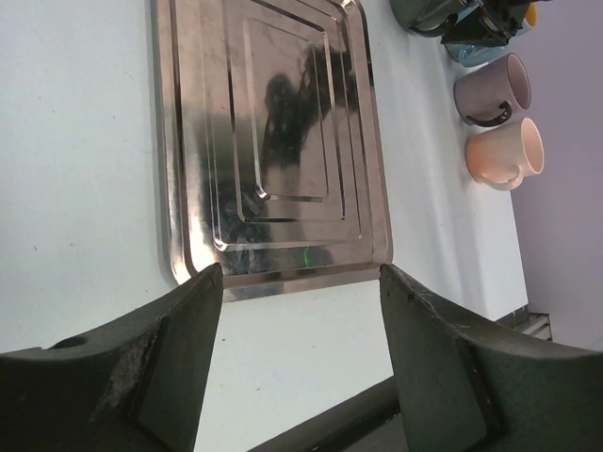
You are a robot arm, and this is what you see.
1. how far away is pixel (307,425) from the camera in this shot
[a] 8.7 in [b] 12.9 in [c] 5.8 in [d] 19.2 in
b
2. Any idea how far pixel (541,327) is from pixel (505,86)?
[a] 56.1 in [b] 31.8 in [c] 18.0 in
c
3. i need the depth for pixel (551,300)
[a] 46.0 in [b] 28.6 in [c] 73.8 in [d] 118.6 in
b
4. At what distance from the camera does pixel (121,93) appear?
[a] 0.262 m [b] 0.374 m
a
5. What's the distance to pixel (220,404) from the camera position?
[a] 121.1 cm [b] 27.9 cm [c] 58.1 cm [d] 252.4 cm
b
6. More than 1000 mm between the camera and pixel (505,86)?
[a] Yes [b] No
b
